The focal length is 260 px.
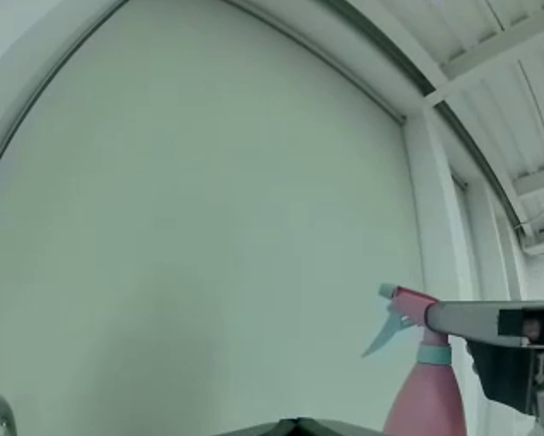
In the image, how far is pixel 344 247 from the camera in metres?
0.823

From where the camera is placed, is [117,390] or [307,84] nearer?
[117,390]

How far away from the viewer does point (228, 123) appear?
29.92 inches

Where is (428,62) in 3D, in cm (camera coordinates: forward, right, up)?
(128.5, 84.6, 93.0)

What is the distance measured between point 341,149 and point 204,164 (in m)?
0.591

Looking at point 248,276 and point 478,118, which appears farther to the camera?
point 478,118

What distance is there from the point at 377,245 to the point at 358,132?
0.552m

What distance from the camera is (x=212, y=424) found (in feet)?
1.349

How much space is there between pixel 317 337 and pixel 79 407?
1.860 feet

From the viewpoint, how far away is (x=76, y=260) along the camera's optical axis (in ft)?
1.398

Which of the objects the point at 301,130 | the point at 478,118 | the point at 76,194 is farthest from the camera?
the point at 478,118

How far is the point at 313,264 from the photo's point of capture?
2.370ft

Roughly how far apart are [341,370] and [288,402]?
20.1 centimetres

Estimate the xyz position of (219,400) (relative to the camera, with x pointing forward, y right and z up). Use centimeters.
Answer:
(44.2, -11.7, -37.2)

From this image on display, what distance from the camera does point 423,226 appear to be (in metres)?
1.160

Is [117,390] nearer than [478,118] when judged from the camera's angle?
Yes

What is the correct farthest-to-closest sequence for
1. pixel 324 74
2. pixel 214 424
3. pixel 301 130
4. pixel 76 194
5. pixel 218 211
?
pixel 324 74
pixel 301 130
pixel 218 211
pixel 76 194
pixel 214 424

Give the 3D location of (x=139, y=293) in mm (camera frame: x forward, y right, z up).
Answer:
(462, -262, -136)

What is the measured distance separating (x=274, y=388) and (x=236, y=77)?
94.8cm

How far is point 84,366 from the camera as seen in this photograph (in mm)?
354

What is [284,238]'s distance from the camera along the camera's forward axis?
702 mm

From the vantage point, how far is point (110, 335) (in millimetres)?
401

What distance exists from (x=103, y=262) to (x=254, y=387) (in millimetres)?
413
